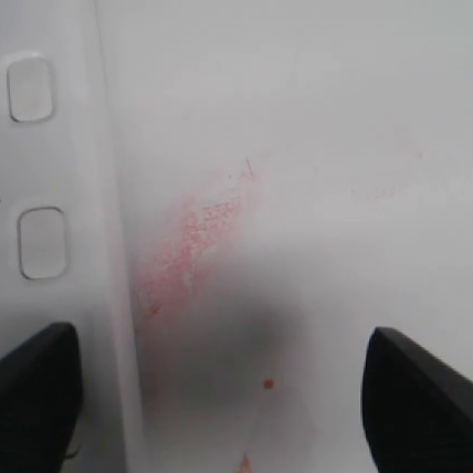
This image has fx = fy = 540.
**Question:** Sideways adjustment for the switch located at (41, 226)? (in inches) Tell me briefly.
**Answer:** About 1.7 inches left.

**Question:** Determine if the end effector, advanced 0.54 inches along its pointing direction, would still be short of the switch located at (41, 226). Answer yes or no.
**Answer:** Yes

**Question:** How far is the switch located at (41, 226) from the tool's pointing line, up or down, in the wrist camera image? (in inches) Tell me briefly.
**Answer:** 1.2 inches up.

